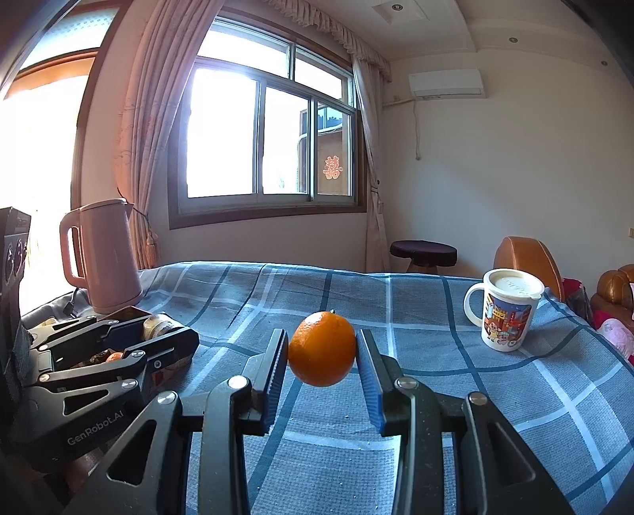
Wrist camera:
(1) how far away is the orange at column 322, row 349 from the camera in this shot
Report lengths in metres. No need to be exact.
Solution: Roughly 0.11 metres.
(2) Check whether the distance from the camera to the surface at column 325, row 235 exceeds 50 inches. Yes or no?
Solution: yes
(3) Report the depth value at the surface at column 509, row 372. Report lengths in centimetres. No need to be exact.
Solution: I'd estimate 22 centimetres.
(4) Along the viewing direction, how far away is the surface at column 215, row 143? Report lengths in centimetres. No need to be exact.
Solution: Roughly 122 centimetres from the viewpoint.
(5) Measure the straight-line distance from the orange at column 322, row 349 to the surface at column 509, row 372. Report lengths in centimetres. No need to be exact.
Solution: Best guess: 27 centimetres.
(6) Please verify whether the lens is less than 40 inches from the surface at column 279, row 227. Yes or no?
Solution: no
